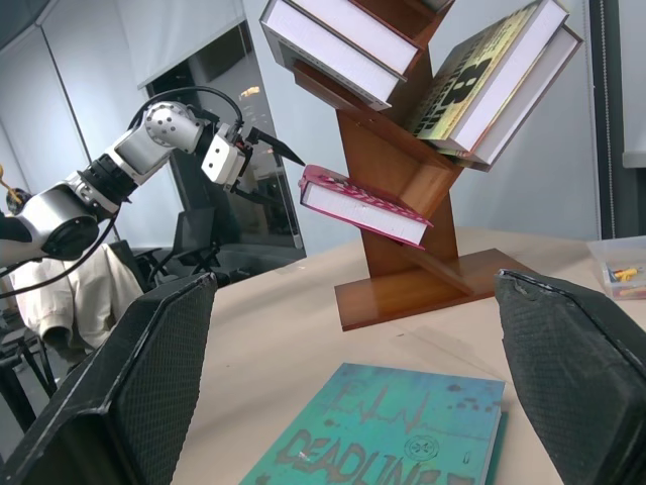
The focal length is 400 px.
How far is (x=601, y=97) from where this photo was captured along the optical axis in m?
0.776

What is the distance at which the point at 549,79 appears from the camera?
0.403 m

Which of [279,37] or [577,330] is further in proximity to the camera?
[279,37]

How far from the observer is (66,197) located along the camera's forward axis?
496 mm

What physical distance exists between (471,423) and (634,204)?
0.748 meters

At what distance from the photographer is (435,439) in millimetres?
286

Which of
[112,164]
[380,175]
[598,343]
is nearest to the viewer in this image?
[598,343]

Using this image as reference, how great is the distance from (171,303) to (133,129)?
502mm

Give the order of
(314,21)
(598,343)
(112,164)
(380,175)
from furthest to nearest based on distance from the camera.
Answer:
(380,175) > (112,164) > (314,21) > (598,343)

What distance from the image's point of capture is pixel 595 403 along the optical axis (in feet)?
0.208

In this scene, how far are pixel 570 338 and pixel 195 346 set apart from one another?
72mm

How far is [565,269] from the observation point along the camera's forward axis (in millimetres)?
552

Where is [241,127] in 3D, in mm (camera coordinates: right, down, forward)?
(-96, -148, 505)

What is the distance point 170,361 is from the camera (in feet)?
0.238

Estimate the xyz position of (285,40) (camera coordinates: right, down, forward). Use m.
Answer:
(-0.033, -0.208, 0.405)

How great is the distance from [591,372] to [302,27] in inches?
16.20

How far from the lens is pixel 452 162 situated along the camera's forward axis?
0.517 meters

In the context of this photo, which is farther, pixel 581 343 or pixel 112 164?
pixel 112 164

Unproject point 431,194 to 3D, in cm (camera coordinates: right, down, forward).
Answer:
(15.4, -6.7, 53.6)

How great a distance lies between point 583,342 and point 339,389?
1.099 ft

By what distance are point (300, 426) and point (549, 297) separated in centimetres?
30.8

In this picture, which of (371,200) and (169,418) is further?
(371,200)

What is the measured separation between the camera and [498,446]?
302mm
